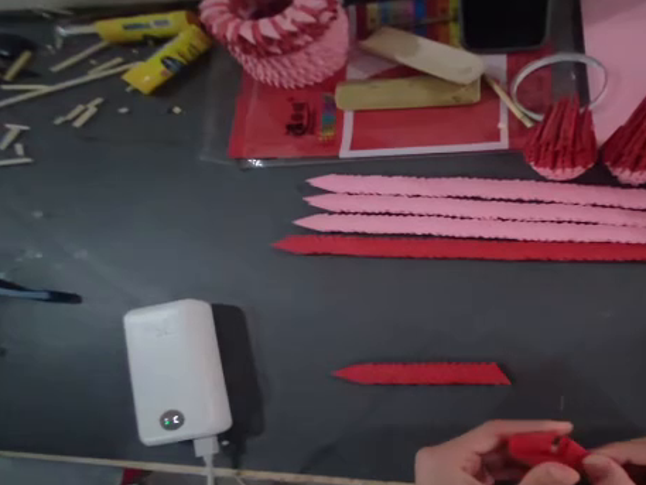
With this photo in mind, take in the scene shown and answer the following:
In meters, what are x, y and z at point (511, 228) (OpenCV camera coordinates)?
(0.154, -0.019, 0.353)

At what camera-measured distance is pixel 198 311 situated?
1.406ft

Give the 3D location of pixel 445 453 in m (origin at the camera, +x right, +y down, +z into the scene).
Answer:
(0.072, 0.174, 0.249)

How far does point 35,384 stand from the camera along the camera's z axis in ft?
1.671

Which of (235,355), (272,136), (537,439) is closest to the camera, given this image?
(537,439)

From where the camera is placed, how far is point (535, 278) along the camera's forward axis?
331mm

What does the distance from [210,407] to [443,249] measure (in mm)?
260

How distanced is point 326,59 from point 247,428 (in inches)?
17.32

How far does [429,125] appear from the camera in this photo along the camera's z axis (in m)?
0.426

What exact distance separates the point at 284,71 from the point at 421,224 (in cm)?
22.6

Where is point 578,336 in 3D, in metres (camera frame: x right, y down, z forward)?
(0.194, 0.093, 0.299)

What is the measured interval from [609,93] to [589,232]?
0.168 metres

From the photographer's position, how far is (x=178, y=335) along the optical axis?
0.417 metres

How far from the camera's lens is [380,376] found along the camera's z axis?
34.9 centimetres

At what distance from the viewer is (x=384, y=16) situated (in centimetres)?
48.7

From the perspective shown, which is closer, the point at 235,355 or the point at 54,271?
the point at 235,355

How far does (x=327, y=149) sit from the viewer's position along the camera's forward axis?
45.8 centimetres

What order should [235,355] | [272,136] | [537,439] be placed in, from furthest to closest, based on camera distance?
[272,136]
[235,355]
[537,439]

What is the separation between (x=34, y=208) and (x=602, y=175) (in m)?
0.552

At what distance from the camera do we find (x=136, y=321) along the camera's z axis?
440 mm

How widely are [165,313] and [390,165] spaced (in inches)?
10.20

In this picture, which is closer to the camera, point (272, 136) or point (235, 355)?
point (235, 355)
